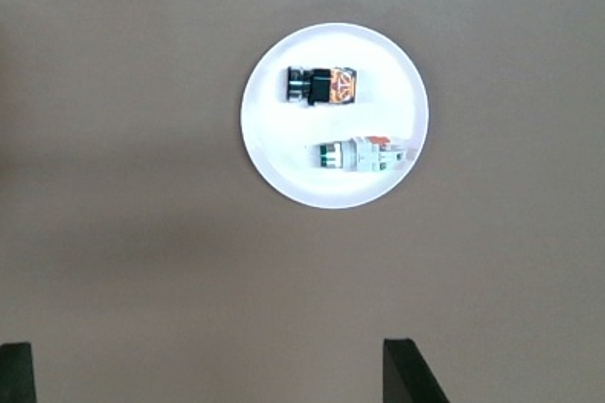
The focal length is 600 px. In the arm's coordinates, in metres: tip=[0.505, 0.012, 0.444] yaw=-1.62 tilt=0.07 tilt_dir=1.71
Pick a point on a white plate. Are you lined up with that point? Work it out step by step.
White plate: pixel (282, 132)
Spot straight below the gripper: (261, 138)
Gap right in the image: about 0.022 m
Gap up in the image: about 0.005 m
Image right, in the arm's axes = (cos(yaw), sin(yaw)) = (cos(-1.62), sin(-1.62)) = (-0.049, -0.999)
Image up, in the arm's axes = (-sin(yaw), cos(yaw)) = (0.999, -0.049)
Move = gap right * image right + gap up * image up = 0.022 * (-0.049, -0.999) + 0.005 * (0.999, -0.049) = (0.004, -0.022) m
Goal = tip + move = (0.505, 0.012) + (0.004, -0.022) = (0.509, -0.010) m
Length of the move = sqrt(0.004^2 + (-0.022)^2) = 0.022 m
Lined up (within 0.02 m)? 0.022 >= 0.02, so no
